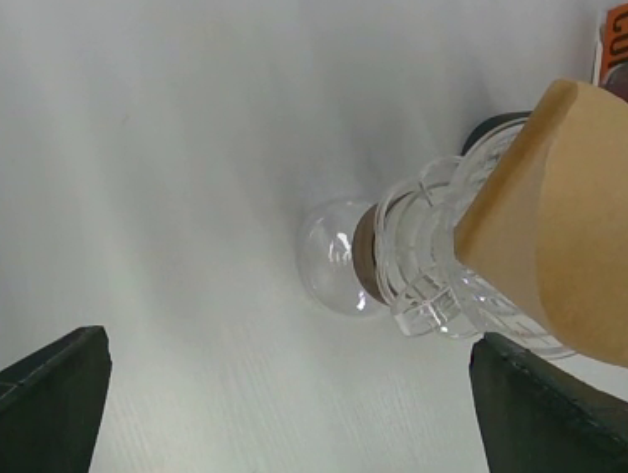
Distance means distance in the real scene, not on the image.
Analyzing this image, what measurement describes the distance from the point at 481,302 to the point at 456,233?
32 mm

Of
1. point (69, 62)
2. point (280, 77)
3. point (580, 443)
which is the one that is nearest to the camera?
point (580, 443)

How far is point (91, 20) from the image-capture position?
1.419 ft

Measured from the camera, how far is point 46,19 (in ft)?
1.386

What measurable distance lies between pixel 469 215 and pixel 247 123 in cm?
23.4

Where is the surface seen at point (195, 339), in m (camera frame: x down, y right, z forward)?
(0.070, -0.081, 0.440)

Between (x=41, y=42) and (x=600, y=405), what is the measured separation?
41.8 cm

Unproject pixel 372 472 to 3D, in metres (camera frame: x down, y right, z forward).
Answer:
(0.174, 0.043, 0.477)

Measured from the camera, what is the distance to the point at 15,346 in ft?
1.312

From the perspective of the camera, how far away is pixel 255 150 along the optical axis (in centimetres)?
46.5

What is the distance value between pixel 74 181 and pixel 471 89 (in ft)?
1.023

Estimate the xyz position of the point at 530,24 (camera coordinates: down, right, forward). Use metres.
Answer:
(-0.174, 0.178, 0.555)

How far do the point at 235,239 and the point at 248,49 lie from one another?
135mm

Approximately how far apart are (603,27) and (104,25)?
41.4cm

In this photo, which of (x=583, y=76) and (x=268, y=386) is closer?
(x=268, y=386)

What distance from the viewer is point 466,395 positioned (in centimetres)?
51.0

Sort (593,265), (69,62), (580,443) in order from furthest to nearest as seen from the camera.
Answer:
(69,62) > (593,265) > (580,443)

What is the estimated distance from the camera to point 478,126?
53.0 centimetres

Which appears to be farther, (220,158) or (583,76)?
(583,76)

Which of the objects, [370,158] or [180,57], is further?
[370,158]

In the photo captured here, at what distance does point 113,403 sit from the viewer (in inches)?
16.44

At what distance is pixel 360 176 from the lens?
49.2 centimetres

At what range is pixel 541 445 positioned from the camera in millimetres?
106
